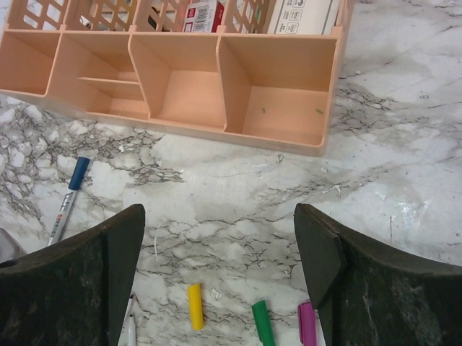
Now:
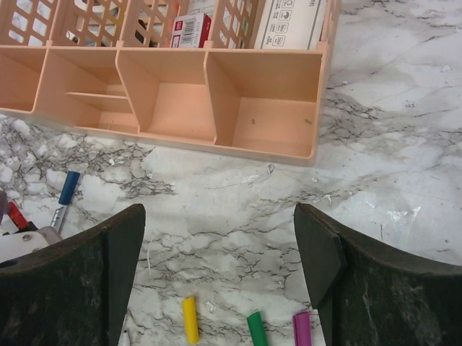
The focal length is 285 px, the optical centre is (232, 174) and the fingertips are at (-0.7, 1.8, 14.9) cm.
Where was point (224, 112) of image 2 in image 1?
[235, 99]
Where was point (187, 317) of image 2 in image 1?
[192, 304]
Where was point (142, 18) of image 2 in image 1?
[155, 5]
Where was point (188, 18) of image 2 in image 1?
[201, 5]
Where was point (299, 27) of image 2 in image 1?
[313, 14]
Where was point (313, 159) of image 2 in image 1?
[323, 149]
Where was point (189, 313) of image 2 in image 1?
[194, 300]
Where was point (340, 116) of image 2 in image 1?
[352, 106]
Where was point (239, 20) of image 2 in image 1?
[252, 7]
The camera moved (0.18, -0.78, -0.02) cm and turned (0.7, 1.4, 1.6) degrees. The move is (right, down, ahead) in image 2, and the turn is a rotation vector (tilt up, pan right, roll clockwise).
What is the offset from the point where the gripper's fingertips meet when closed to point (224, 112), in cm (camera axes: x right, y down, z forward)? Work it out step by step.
Same point in image 1: (235, 99)
Lens distortion: small
With the camera's turn undone = (235, 99) rotated by (-0.7, -1.4, -1.6) degrees = (226, 103)
Shift in y = 103 - 112 = -9 px, too small to triangulate
Depth by eye ~ 25.2 cm
Right of the camera = (x - centre x) * depth / focal length = (224 - 232) * 25.2 / 285 = -0.7 cm
Down from the camera = (y - centre y) * depth / focal length = (112 - 174) * 25.2 / 285 = -5.5 cm
From the fingertips = (right, down, depth) - fingertips = (-0.7, -5.5, 25.2) - (-0.7, 1.8, 14.9) = (0.0, -7.3, 10.3) cm
Is that point where the fingertips would close? no
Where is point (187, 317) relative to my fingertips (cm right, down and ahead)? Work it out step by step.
Same point in image 1: (192, 304)
Lens distortion: small
With the camera's turn undone = (192, 304) rotated by (-0.7, -1.4, -1.6) degrees = (188, 310)
Shift in y = 310 - 317 = -7 px, too small to triangulate
Depth by eye ~ 26.7 cm
Right of the camera ~ -4.3 cm
Down from the camera ~ 13.6 cm
From the fingertips = (right, down, depth) - fingertips = (-4.3, 13.6, 26.7) - (-0.7, 1.8, 14.9) = (-3.6, 11.8, 11.8) cm
Is that point where the fingertips would close? no
